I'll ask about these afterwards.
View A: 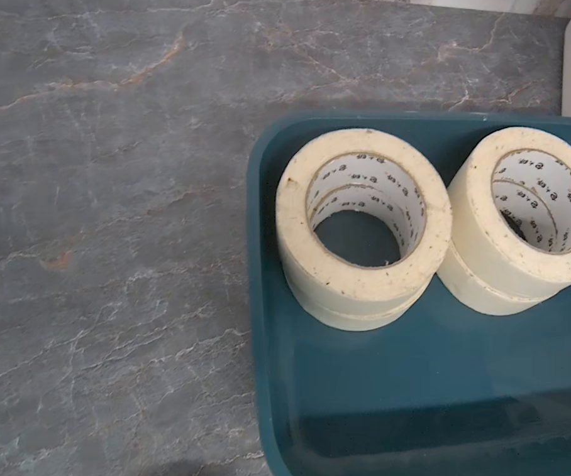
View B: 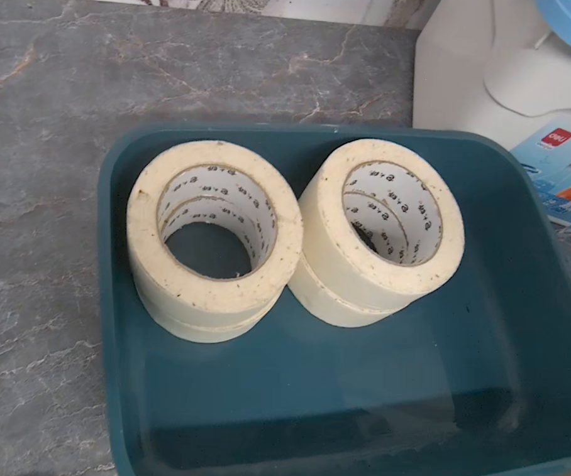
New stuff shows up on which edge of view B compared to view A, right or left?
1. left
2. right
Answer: 2
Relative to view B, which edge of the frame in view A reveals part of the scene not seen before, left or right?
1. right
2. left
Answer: 2
